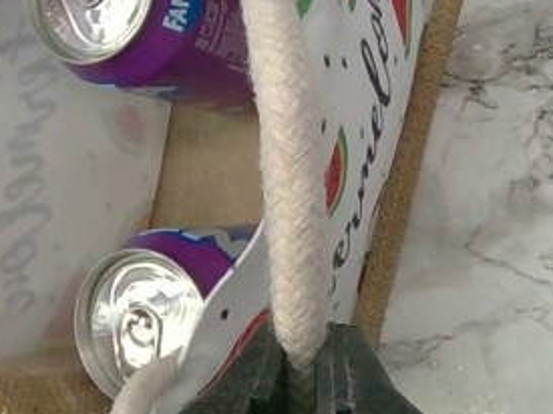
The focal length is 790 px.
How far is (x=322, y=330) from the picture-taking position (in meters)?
0.131

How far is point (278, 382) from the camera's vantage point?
0.373 feet

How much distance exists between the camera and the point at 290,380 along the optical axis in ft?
0.418

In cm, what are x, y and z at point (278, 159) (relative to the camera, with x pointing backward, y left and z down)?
(-12.6, -0.1, -0.7)

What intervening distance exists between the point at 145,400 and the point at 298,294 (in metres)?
0.098

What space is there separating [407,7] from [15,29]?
149 mm

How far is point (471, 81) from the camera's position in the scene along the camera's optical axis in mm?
333

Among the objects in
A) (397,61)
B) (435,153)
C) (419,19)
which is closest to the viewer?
(397,61)

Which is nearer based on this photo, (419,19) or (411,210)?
(419,19)

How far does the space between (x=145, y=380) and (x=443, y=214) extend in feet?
0.558

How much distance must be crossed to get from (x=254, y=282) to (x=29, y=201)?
5.63 inches

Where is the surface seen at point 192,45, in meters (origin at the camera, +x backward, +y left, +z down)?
(-0.287, 0.029, -0.057)

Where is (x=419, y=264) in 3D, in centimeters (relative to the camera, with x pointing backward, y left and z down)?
(-34.2, -6.3, 2.5)

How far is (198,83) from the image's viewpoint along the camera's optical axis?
0.310 m

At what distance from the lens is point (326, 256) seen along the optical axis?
0.428ft

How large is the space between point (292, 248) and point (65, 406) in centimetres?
16.6

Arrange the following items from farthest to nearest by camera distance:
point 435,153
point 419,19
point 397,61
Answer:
1. point 435,153
2. point 419,19
3. point 397,61

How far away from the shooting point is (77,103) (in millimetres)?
344

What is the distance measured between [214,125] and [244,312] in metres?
0.172

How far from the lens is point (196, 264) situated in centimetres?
26.4

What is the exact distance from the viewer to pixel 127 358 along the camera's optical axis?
0.879ft

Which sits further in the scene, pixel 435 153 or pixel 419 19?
pixel 435 153
